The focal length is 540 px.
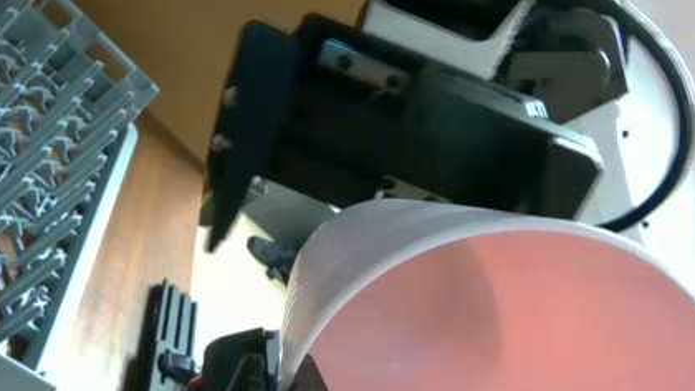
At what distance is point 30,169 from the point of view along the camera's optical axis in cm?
50.9

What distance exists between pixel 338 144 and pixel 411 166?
1.16 inches

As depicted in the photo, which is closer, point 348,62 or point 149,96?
point 348,62

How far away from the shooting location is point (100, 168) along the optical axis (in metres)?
0.612

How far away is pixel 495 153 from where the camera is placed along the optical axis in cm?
20.2

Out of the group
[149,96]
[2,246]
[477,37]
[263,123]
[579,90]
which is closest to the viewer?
[263,123]

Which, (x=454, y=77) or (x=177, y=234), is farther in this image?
(x=177, y=234)

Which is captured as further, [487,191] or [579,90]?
[579,90]

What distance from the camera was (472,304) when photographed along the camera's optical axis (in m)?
0.143

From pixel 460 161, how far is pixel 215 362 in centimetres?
34.0

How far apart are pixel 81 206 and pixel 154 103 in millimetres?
301

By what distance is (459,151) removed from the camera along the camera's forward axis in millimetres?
205

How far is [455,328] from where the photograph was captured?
0.146m

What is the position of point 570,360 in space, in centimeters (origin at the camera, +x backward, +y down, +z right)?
(-13.2, 3.8, 5.1)

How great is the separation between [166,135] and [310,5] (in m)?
0.323

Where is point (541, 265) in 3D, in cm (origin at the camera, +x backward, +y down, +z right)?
(-12.7, 1.6, 4.3)

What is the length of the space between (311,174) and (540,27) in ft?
0.433

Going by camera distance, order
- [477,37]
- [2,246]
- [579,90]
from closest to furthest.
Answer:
[477,37] → [579,90] → [2,246]

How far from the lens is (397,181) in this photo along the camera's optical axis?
217 millimetres

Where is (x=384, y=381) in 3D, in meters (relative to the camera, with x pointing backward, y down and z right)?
(-0.144, 0.049, 0.009)

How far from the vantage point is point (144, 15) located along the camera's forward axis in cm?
72.7

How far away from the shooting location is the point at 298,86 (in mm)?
208

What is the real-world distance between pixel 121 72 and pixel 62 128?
6.71 inches
